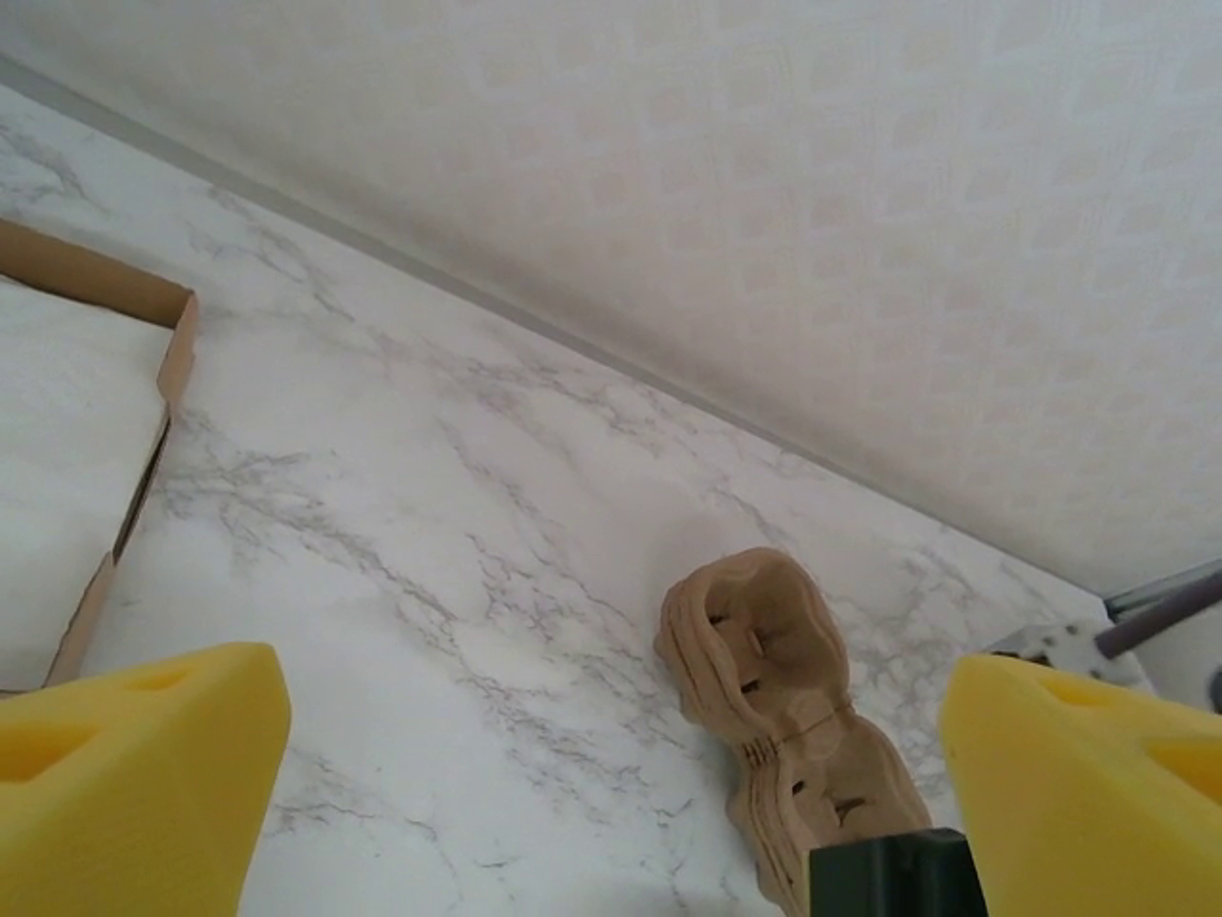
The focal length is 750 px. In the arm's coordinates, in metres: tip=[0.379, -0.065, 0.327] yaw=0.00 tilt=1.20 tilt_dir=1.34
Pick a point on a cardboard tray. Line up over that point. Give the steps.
Cardboard tray: at (96, 480)
Where the gripper would land: (241, 885)
Offset right in the picture ≈ -0.112 m
Offset up in the picture ≈ 0.155 m
Picture right, in the arm's axes = (cos(yaw), sin(yaw)) = (cos(0.00), sin(0.00)) = (1.000, 0.000)
Picture up, in the arm's axes = (-sin(yaw), cos(yaw)) = (0.000, 1.000)
Move = offset right · picture right + offset up · picture up = -0.112 · (1.000, 0.000) + 0.155 · (0.000, 1.000) = (-0.112, 0.155) m
Goal = tip + move = (0.379, -0.065) + (-0.112, 0.155) = (0.267, 0.090) m
Distance to move = √((-0.112)² + 0.155²) = 0.191 m
Lined up already (within 0.02 m)? 0.191 ≥ 0.02, so no
